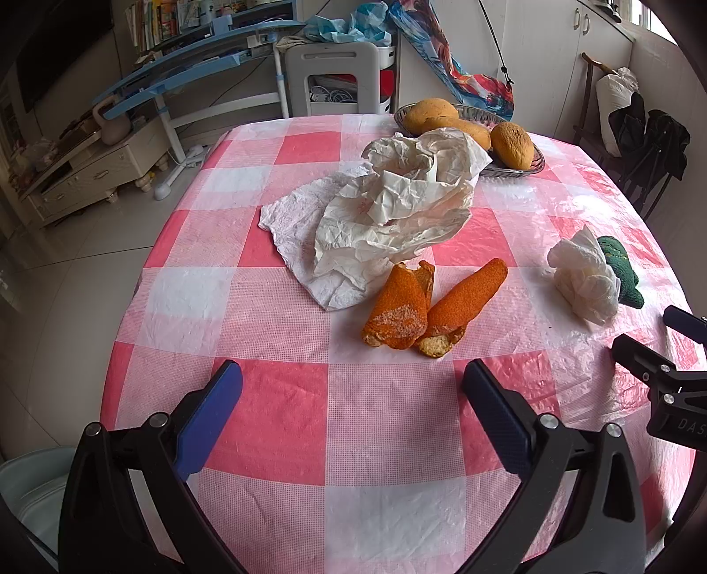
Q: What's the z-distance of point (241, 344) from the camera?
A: 120 millimeters
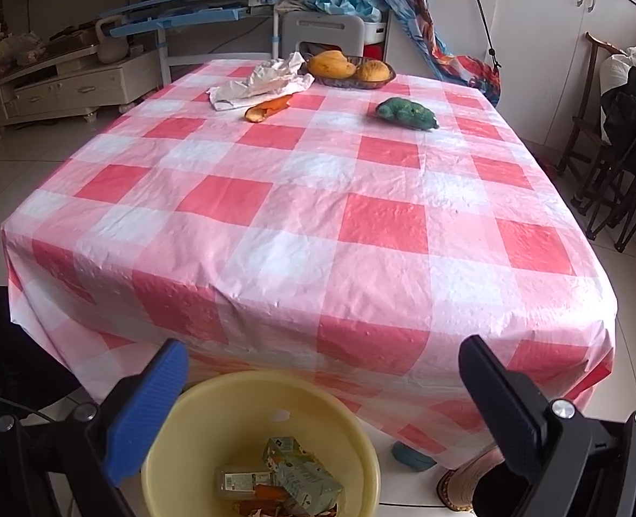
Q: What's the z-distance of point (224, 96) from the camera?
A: 351 millimeters
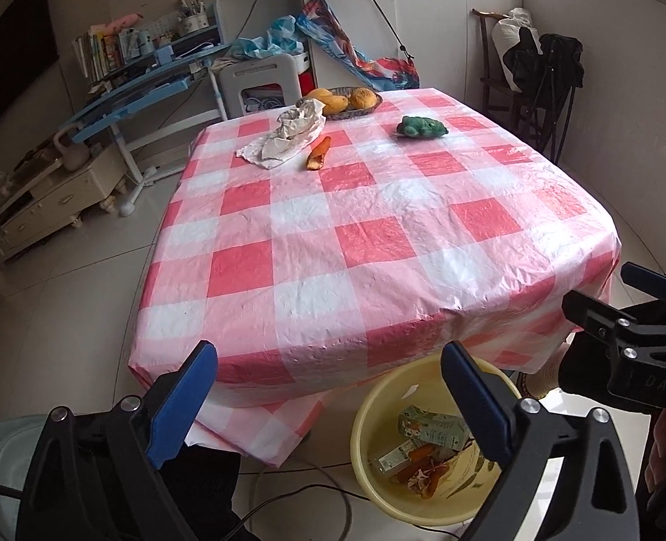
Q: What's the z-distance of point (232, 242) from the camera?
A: 254 millimeters
